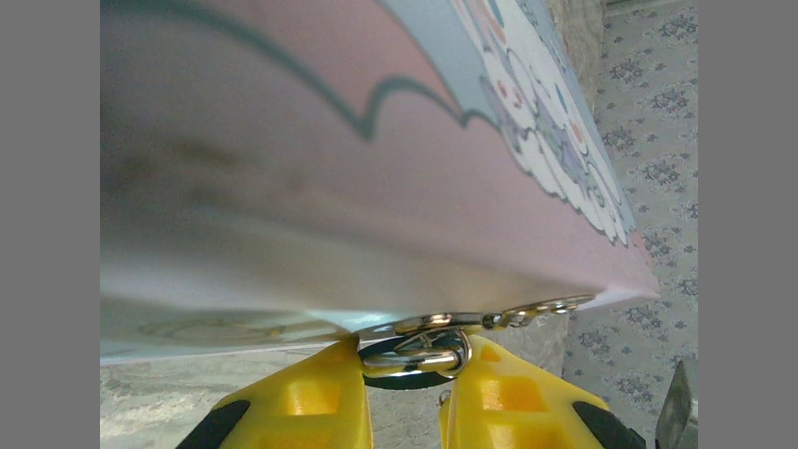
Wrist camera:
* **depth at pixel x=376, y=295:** 6 centimeters
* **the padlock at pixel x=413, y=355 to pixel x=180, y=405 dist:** 10 centimeters
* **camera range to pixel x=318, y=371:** 7 centimeters
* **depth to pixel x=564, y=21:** 42 centimeters
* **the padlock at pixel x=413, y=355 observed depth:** 8 centimeters
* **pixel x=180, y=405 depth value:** 13 centimeters
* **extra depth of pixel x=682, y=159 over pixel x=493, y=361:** 49 centimeters
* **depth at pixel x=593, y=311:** 62 centimeters
